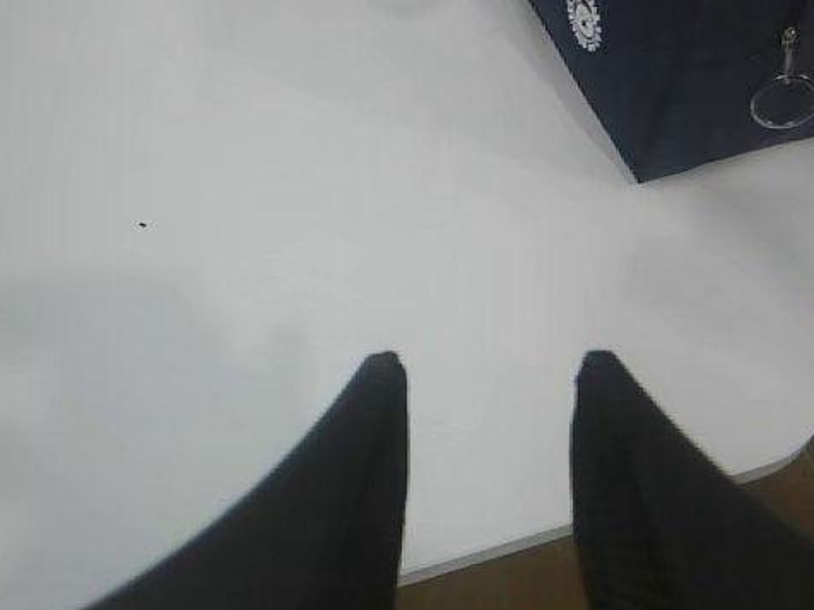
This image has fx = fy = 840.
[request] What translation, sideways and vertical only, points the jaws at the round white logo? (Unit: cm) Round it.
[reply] Right: 5 cm; up: 0 cm.
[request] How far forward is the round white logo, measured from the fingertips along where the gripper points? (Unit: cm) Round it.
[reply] 33 cm.
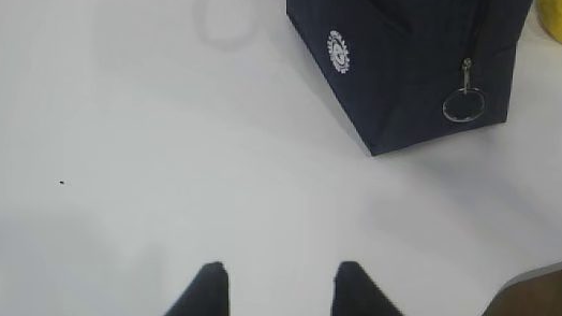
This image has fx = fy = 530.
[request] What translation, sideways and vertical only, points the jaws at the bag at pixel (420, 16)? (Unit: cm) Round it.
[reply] Right: 9 cm; up: 4 cm.
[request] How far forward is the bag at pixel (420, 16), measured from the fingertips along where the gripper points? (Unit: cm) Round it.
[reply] 25 cm.
